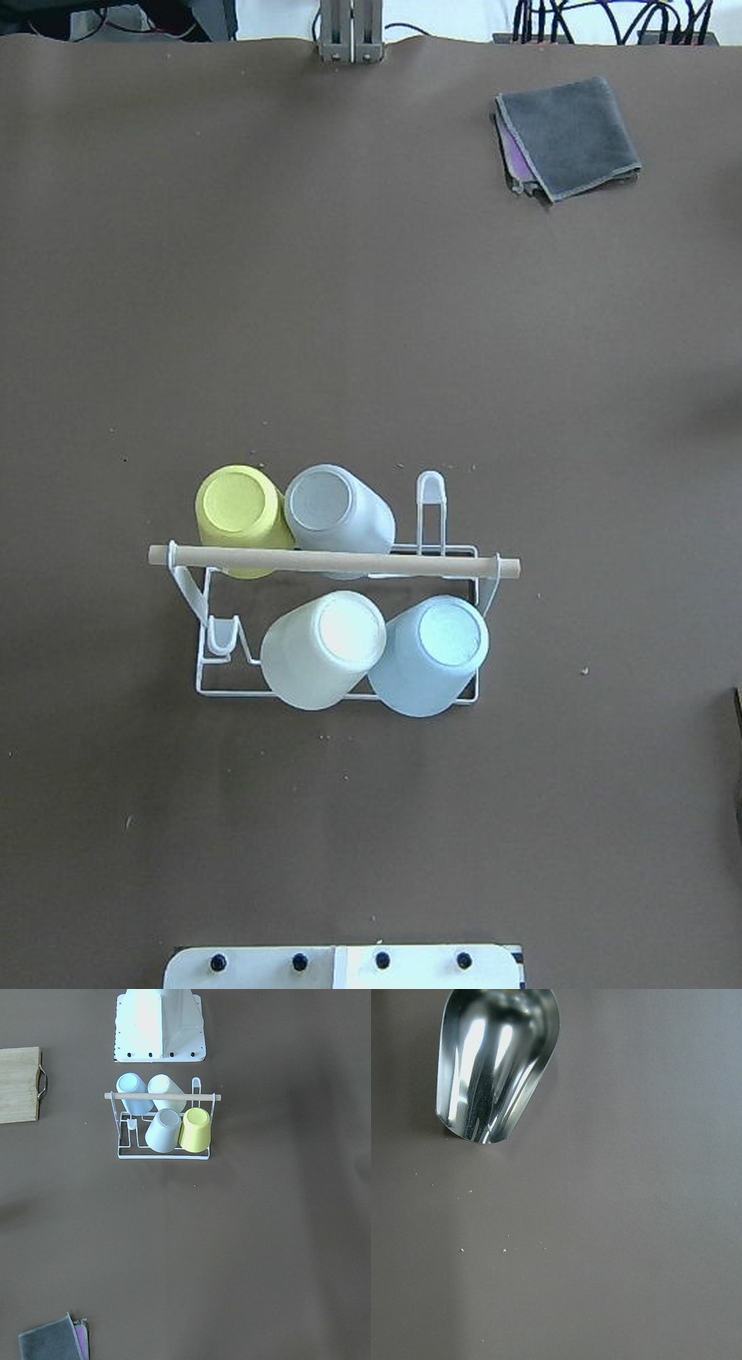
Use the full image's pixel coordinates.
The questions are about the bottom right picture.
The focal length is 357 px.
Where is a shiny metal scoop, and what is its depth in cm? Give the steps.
Pixel: (496, 1062)
Endpoints: (437, 1062), (545, 1068)
Span in the image = √((545 − 437)² + (1068 − 1062)²) = 108 px
Actual span ≈ 9.2 cm
Distance = focal length × actual span / span in the image = 357 × 9.2 / 108 = 30.4 cm
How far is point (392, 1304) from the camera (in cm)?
33.7
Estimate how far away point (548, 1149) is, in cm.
33.7
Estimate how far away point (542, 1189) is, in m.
0.34
